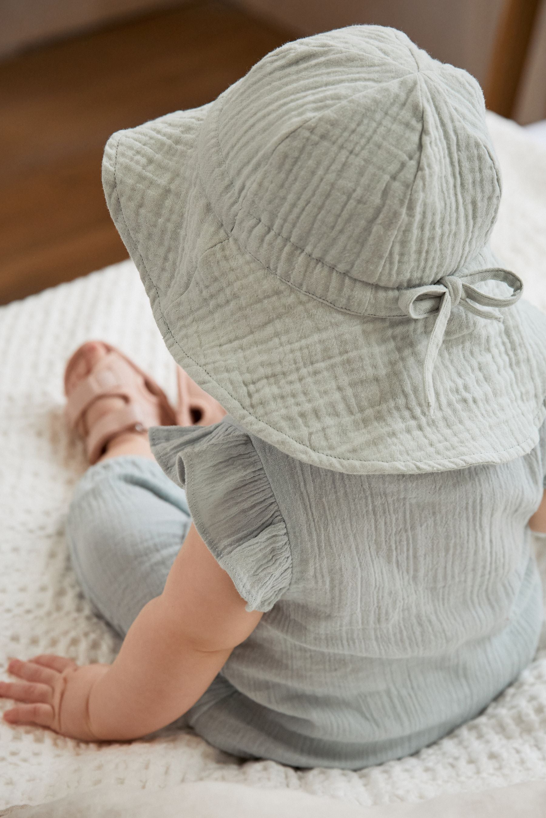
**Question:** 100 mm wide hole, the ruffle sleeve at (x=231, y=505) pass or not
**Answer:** yes

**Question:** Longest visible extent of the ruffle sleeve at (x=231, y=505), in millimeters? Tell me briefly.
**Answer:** Best guess, 100 mm.

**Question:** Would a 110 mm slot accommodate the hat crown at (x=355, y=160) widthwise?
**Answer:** no

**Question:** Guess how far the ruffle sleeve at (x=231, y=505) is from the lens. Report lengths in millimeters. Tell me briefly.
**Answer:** Estimated at 611 mm.

